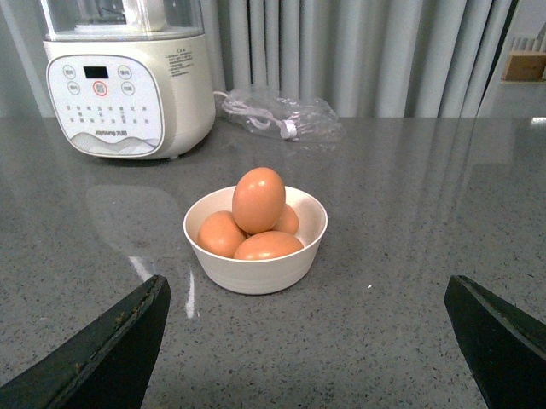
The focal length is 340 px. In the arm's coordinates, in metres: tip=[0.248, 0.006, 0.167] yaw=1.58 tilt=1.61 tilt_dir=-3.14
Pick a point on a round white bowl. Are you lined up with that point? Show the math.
Round white bowl: at (256, 268)
Where the gripper would land if lowered vertically: below the image
Error right in the image ≈ -0.022 m
Error up in the image ≈ 0.109 m
Image right, in the arm's axes = (cos(yaw), sin(yaw)) = (cos(1.58), sin(1.58)) = (-0.009, 1.000)
Image up, in the arm's axes = (-sin(yaw), cos(yaw)) = (-1.000, -0.009)
Move = error right × image right + error up × image up = -0.022 × (-0.009, 1.000) + 0.109 × (-1.000, -0.009) = (-0.109, -0.023) m
Goal = tip + move = (0.248, 0.006) + (-0.109, -0.023) = (0.139, -0.017) m
Distance to move = √((-0.109)² + (-0.023)²) = 0.111 m
Lined up (within 0.02 m)? 0.111 ≥ 0.02, so no
